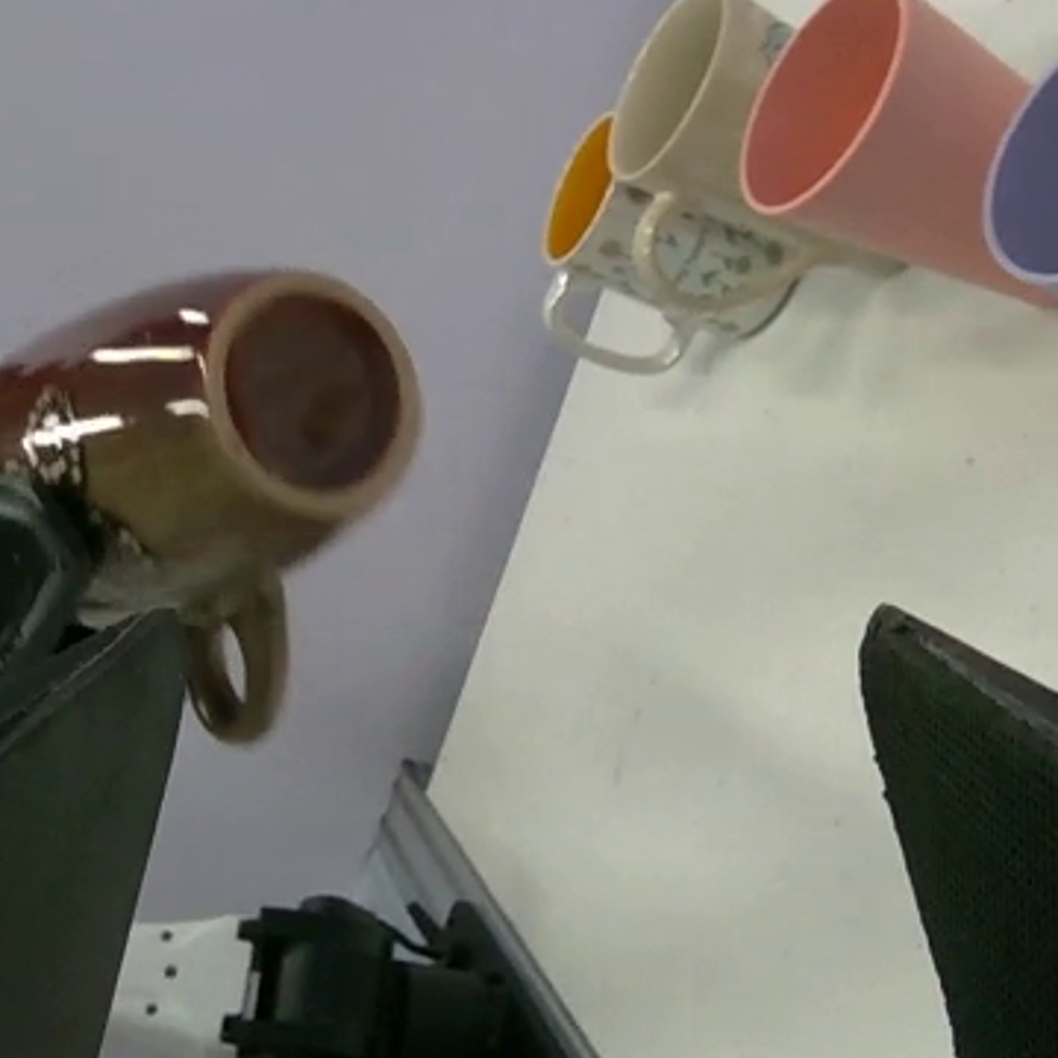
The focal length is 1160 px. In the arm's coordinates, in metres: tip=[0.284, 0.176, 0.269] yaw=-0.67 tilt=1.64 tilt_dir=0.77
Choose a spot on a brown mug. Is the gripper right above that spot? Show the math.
Brown mug: at (216, 421)
Going straight down, the gripper lands: right of the image
Gap right in the image ≈ -0.019 m
Gap up in the image ≈ 0.032 m
Image right, in the arm's axes = (cos(yaw), sin(yaw)) = (cos(-0.67), sin(-0.67)) = (0.784, -0.621)
Image up, in the arm's axes = (-sin(yaw), cos(yaw)) = (0.621, 0.784)
Move = gap right × image right + gap up × image up = -0.019 × (0.784, -0.621) + 0.032 × (0.621, 0.784) = (0.005, 0.037) m
Target = tip + move = (0.284, 0.176) + (0.005, 0.037) = (0.289, 0.213) m
Length of the move = √(0.005² + 0.037²) = 0.037 m
Lined up (within 0.02 m)? 0.037 ≥ 0.02, so no
